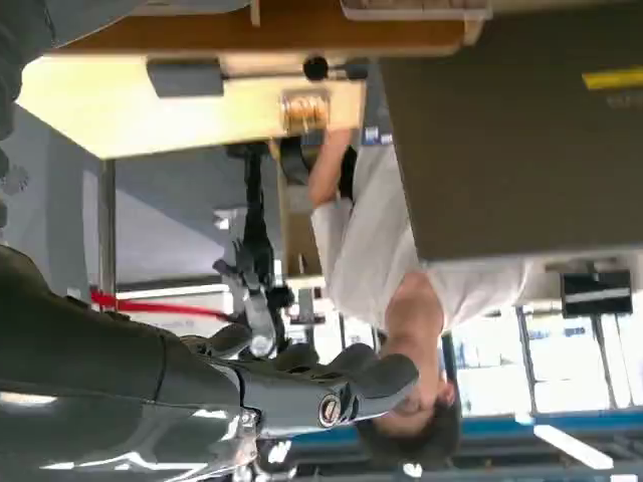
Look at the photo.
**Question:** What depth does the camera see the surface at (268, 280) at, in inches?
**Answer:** Close to 81.1 inches.

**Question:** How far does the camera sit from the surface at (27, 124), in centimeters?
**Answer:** 129.4 centimeters, roughly.

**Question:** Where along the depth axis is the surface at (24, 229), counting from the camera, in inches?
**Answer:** It's 48.7 inches away.

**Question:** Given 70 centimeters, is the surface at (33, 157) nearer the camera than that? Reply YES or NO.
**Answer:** NO

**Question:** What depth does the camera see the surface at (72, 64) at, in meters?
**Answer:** The camera is 0.401 meters from the surface at (72, 64).

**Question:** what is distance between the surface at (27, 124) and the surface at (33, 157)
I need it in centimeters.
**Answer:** Straight line: 11.3 centimeters.

